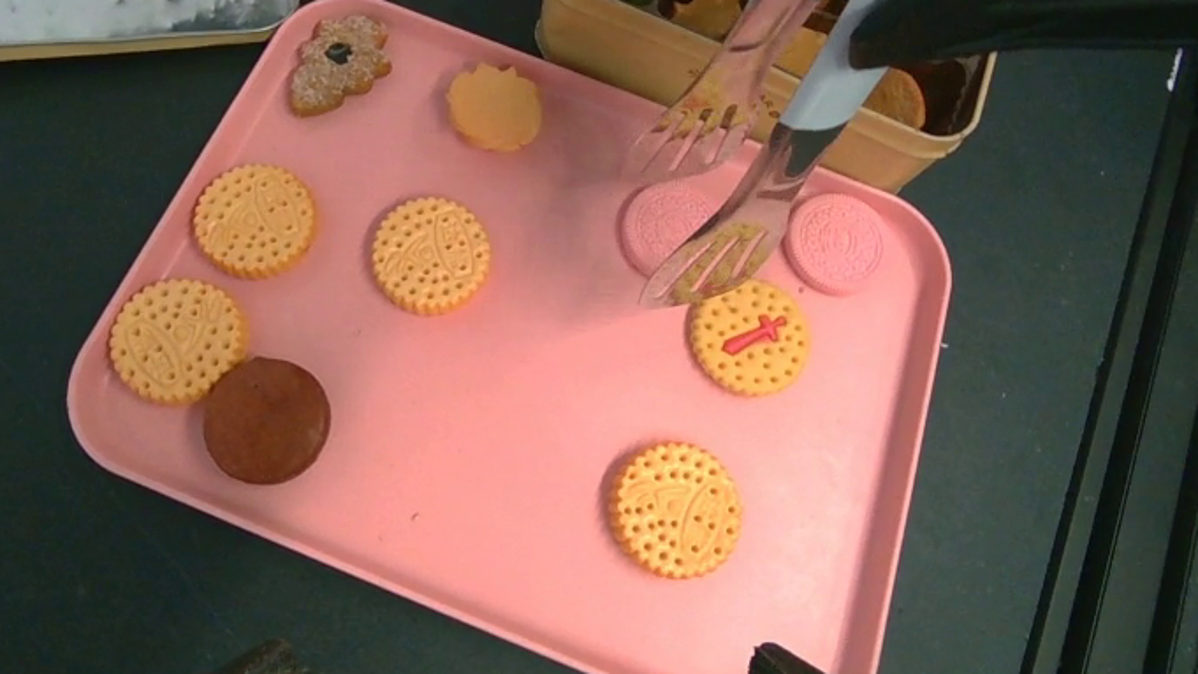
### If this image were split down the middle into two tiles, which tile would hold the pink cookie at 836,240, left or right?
right

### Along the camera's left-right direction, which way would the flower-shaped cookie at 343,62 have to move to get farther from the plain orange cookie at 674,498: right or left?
left

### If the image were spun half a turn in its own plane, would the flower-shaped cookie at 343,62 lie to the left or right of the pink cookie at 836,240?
right

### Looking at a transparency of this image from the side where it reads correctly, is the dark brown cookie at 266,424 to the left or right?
left

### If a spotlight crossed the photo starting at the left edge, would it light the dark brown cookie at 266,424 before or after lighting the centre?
before

